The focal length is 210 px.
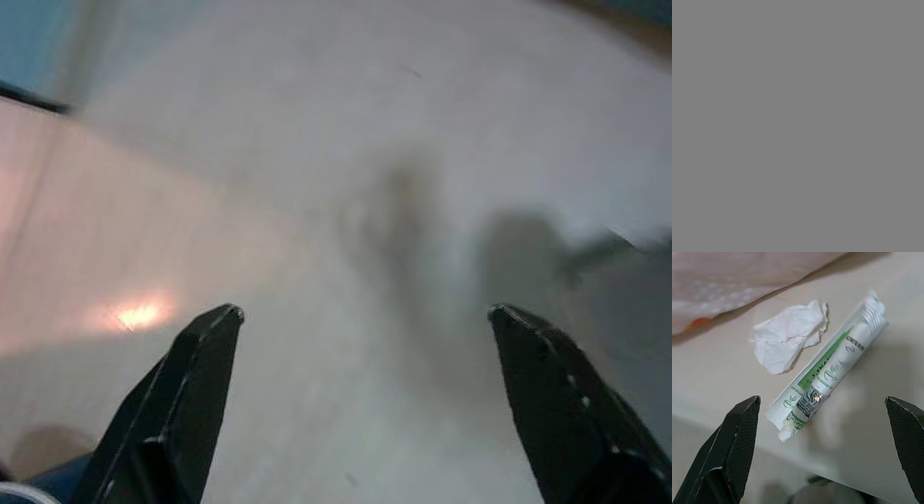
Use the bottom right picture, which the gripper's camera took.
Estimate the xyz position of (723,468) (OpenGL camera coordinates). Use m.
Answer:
(-0.023, -0.028, -0.066)

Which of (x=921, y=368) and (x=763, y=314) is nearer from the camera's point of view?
(x=921, y=368)

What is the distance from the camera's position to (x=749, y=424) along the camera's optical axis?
0.303ft

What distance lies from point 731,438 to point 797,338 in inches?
5.53

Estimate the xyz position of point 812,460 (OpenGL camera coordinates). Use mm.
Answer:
(12, -69, -179)

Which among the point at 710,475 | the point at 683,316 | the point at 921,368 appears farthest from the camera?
the point at 683,316

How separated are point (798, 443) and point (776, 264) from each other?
16.0 centimetres

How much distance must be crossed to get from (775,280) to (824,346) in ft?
0.298

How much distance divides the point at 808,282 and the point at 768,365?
9.5cm

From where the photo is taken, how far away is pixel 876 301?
167mm

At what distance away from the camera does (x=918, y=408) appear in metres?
0.088

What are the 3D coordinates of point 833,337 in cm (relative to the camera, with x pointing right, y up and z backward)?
(2.9, 3.3, -17.1)

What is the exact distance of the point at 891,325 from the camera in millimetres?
178

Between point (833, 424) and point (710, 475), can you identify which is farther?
point (833, 424)

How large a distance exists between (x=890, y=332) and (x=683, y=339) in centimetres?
23.8

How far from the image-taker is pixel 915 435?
81 mm

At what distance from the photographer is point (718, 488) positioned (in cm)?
6.8

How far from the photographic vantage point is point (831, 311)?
0.673 feet

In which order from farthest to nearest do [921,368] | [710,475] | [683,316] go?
[683,316]
[921,368]
[710,475]

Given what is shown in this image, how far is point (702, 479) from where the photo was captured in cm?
6.4

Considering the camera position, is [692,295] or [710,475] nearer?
[710,475]

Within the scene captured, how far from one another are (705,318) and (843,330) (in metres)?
0.166

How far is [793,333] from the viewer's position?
0.202m
